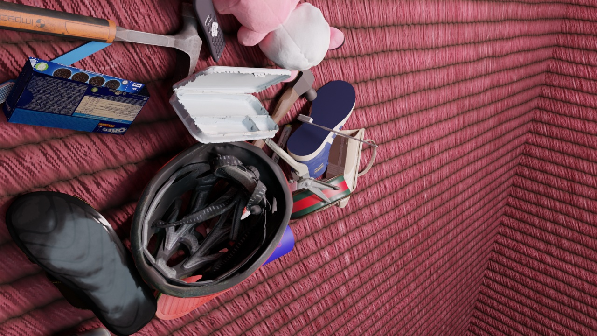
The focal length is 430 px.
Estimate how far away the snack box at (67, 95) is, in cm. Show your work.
Edge pixels: (12, 88), (135, 116)
Real size parallel to the image plane: about 15.9 cm
Size in pixels = sqrt((135 - 12)^2 + (116 - 88)^2) = 126 px
Distance = focal length * real size / size in pixels = 430 * 15.9 / 126 = 54.3 cm
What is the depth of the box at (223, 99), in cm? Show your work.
Edge pixels: (170, 102), (289, 71)
Real size parallel to the image plane: about 19.1 cm
Size in pixels = sqrt((289 - 170)^2 + (102 - 71)^2) = 123 px
Distance = focal length * real size / size in pixels = 430 * 19.1 / 123 = 66.8 cm
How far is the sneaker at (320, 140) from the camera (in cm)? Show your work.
Edge pixels: (350, 84), (309, 175)
Real size parallel to the image plane: about 21.2 cm
Size in pixels = sqrt((350 - 309)^2 + (175 - 84)^2) = 100 px
Distance = focal length * real size / size in pixels = 430 * 21.2 / 100 = 91.2 cm
